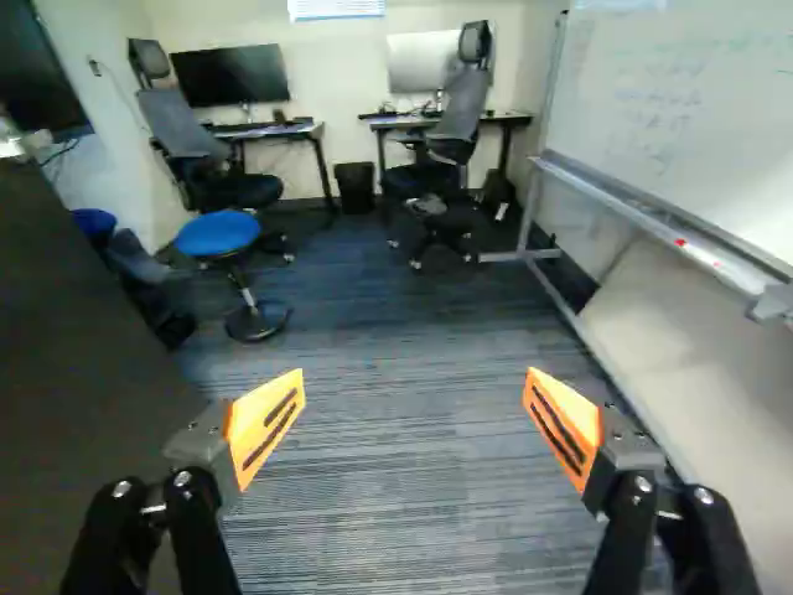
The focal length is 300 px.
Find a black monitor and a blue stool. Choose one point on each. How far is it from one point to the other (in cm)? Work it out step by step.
Black monitor: pixel (227, 74), depth ≈ 223.3 cm
Blue stool: pixel (216, 238), depth ≈ 120.2 cm
Gap across the image ≈ 163.5 cm
Depth gap = 223.3 − 120.2 = 103.1 cm
Straight-line distance = √(gap across the image² + depth gap²) = √(163.5² + 103.1²) = 193.3 cm
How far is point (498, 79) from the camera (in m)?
2.54
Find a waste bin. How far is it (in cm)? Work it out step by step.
Location: (353, 176)
Opposite edges: (340, 188), (373, 188)
Size in the image = 373 − 340 = 33 px
Physical size ≈ 31.5 cm
Distance = focal length × physical size / size in the image = 300 × 31.5 / 33 = 286.4 cm
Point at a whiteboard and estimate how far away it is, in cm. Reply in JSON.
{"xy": [673, 93], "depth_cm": 78.3}
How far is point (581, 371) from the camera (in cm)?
128.7
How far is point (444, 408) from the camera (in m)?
1.18
